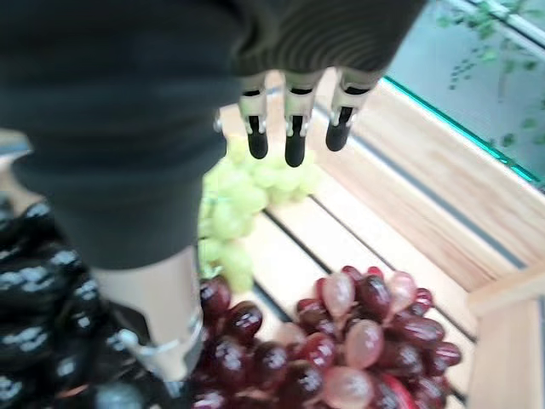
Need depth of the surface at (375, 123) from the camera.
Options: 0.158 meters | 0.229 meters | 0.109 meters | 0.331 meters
0.331 meters
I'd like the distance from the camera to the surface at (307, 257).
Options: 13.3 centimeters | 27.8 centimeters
27.8 centimeters
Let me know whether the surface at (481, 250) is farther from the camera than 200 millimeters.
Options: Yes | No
Yes
